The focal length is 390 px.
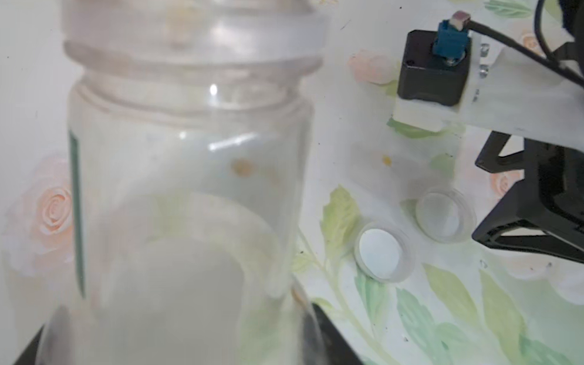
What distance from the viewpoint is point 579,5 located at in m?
0.16

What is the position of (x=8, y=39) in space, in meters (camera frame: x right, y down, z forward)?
(-0.280, -0.130, 0.325)

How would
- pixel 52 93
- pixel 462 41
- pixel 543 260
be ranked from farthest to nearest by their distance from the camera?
pixel 543 260
pixel 52 93
pixel 462 41

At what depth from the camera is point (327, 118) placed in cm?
37.1

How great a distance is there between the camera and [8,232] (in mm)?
280

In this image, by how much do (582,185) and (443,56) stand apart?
0.08 m

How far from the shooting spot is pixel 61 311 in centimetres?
27.7

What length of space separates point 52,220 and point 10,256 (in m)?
0.04

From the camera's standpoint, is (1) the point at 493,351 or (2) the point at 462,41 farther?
(1) the point at 493,351

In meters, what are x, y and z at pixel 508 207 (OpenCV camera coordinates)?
(0.115, 0.009, 0.264)

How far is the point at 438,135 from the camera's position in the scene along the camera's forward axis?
388mm

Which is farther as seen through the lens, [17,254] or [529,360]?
[529,360]

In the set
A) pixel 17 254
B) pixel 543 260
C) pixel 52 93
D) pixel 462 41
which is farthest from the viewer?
pixel 543 260

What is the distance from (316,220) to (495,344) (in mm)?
138

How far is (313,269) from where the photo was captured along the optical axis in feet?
1.07

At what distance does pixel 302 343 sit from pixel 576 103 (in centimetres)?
19.6

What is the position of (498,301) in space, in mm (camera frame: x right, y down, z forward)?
(141, 75, 353)

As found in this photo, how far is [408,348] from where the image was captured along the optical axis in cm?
32.7

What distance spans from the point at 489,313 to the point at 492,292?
0.01m

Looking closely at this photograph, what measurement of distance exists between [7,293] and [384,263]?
0.28 meters

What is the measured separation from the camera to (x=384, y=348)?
0.32 m

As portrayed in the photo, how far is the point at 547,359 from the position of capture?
34.8cm

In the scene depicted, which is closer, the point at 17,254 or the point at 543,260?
the point at 17,254
